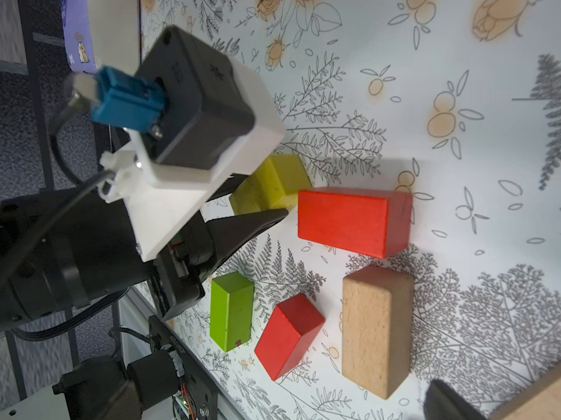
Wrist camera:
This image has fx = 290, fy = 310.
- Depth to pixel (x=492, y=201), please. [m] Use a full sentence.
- From the look of it, pixel (x=492, y=201) is 0.136 metres from the camera.
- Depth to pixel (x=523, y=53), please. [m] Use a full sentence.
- From the look of it, pixel (x=523, y=53) is 0.125 metres from the camera.
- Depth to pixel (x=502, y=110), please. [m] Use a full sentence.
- From the look of it, pixel (x=502, y=110) is 0.131 metres from the camera.
